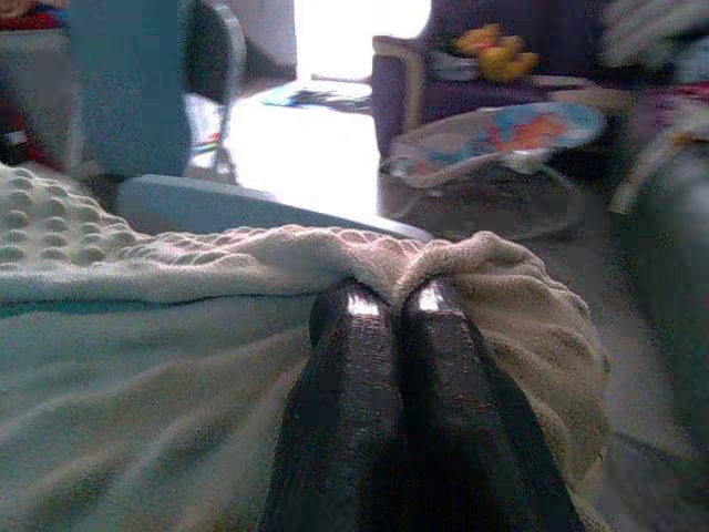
[INFO] distant one of pixel (180, 140), pixel (14, 243): Pixel (180, 140).
[INFO] farthest of pixel (654, 159) and pixel (205, 410): Pixel (654, 159).
[INFO] pixel (671, 331) compared to pixel (566, 303), nearer: Pixel (566, 303).
[INFO] d(pixel (430, 460), pixel (671, 331)): 1063 mm.
[INFO] pixel (430, 460) distance to camera: 59 mm.
[INFO] line length pixel (205, 410) to pixel (566, 303): 92 mm.
